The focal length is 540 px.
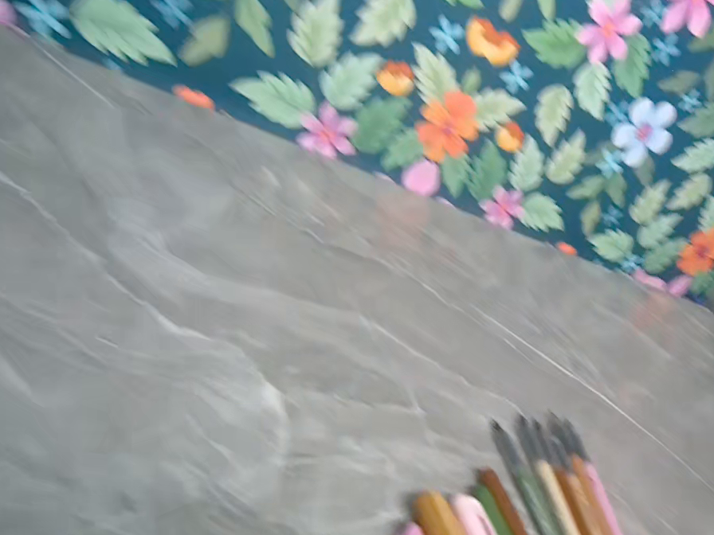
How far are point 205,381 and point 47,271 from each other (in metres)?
0.104

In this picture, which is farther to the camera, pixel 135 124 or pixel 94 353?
pixel 135 124

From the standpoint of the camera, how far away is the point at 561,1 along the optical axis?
0.556 m

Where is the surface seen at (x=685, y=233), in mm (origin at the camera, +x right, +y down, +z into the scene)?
(520, -51, 753)

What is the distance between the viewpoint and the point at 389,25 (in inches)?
22.31

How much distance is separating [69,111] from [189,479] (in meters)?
0.304

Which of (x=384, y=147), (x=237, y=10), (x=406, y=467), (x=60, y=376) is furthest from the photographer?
(x=384, y=147)

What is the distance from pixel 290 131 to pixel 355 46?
114 mm

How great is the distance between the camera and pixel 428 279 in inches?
19.81

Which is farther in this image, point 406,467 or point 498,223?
point 498,223

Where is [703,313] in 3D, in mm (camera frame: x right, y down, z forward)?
(566, 71, 771)

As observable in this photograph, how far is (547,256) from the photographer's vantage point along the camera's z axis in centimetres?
66.4

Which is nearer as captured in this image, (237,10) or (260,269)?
(260,269)

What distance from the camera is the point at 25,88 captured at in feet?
1.529

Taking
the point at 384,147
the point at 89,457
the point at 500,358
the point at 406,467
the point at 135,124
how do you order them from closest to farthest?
the point at 89,457 < the point at 406,467 < the point at 500,358 < the point at 135,124 < the point at 384,147

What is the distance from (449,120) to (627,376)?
13.52 inches

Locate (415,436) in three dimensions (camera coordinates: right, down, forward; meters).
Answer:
(0.042, 0.106, 0.358)

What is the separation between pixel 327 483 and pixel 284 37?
16.63 inches

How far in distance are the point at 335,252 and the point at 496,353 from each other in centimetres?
16.2

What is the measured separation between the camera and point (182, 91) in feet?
1.919

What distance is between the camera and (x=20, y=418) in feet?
0.926

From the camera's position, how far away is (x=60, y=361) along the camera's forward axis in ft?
1.018

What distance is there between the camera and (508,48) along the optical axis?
0.585m
